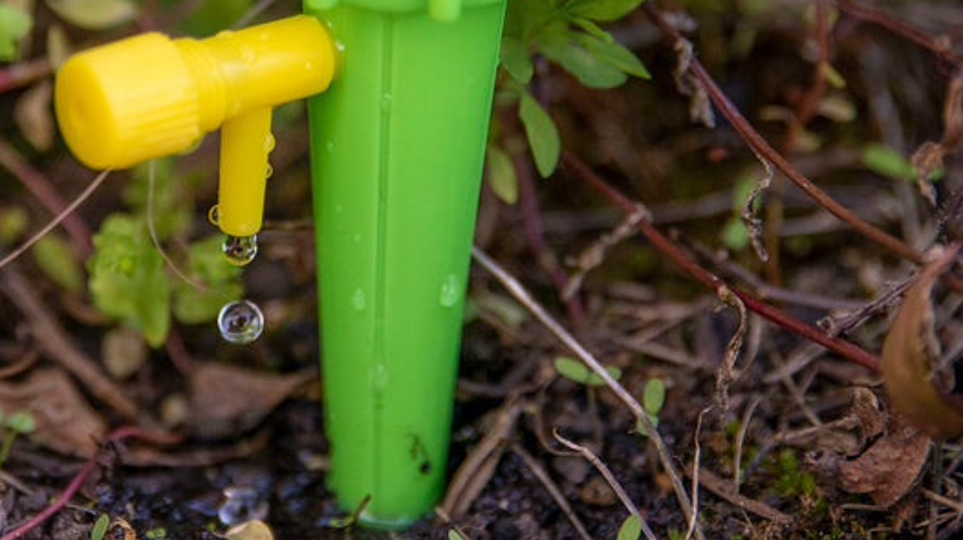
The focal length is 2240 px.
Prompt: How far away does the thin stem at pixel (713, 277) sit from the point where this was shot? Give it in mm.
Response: 260

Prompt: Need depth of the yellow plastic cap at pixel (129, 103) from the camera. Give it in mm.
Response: 230

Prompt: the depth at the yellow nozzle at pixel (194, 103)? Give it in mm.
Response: 234

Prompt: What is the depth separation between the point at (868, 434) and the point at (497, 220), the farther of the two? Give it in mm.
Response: 52

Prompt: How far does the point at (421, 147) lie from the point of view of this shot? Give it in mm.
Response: 246

